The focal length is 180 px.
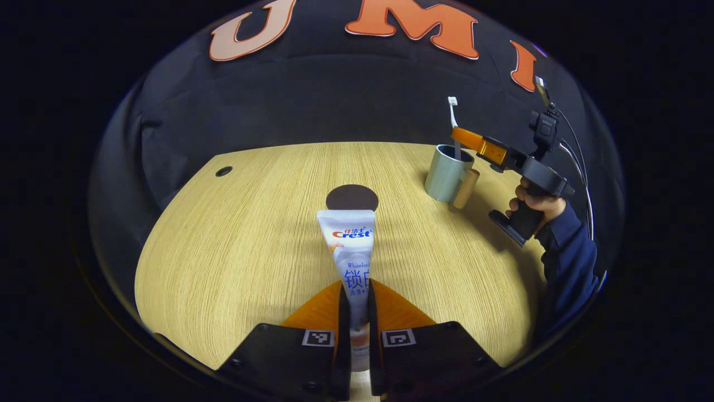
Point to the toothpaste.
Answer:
[350,250]

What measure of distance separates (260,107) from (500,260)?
77.0cm

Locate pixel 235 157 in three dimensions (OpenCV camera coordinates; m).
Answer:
(-0.419, -0.184, 0.496)

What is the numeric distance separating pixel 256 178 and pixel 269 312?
1.158ft

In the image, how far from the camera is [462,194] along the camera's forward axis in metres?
0.280

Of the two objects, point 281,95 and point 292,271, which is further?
point 281,95

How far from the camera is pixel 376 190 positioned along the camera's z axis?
38.0 centimetres

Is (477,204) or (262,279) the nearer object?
(262,279)

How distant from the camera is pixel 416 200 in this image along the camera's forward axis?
35.9cm

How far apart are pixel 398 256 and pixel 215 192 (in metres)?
0.451

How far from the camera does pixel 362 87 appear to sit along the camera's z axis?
421 mm

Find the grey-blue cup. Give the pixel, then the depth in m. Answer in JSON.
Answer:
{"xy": [448, 173], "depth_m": 0.307}

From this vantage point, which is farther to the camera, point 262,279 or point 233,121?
point 233,121

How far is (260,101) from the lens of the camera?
411mm

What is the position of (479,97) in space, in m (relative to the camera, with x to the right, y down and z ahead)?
(0.455, -0.444, 0.417)

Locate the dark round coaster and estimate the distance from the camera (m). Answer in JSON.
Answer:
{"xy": [352, 197], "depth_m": 0.356}

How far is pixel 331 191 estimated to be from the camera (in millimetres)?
368

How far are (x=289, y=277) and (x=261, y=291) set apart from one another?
50 mm

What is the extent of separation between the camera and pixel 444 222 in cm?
31.2

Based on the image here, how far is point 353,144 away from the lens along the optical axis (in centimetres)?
56.4
